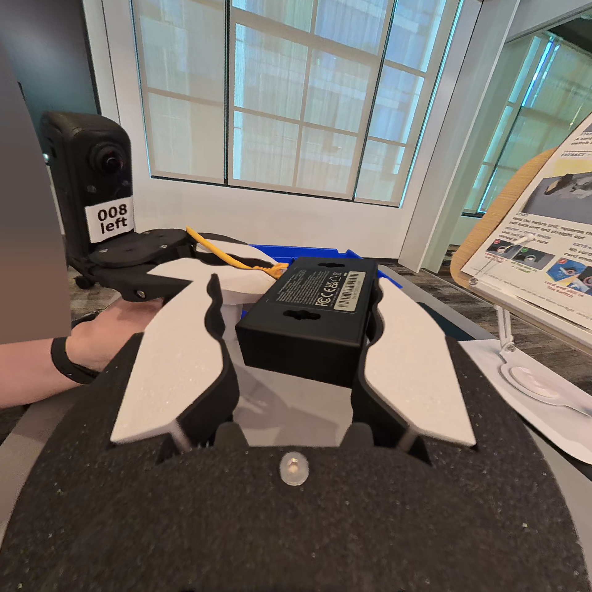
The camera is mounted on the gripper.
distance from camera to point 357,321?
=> Maybe 103 millimeters.
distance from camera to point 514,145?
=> Maybe 3515 millimeters.
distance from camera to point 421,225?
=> Maybe 3315 millimeters.
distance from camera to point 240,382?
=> Maybe 329 millimeters.
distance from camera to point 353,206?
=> Maybe 3142 millimeters.
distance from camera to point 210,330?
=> Maybe 91 millimeters.
